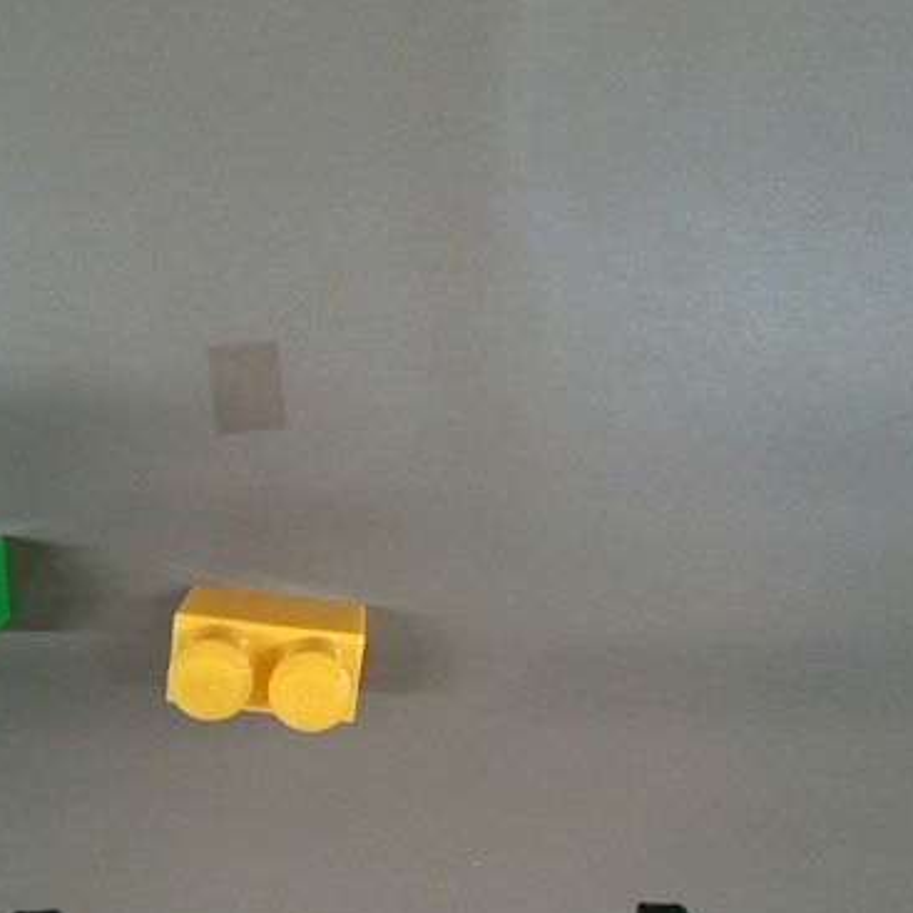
Input: If I'm looking through this camera, how far away is the yellow block at (250,650)?
(a) 0.648 metres
(b) 0.213 metres
(c) 0.309 metres
(d) 0.447 metres
Output: c
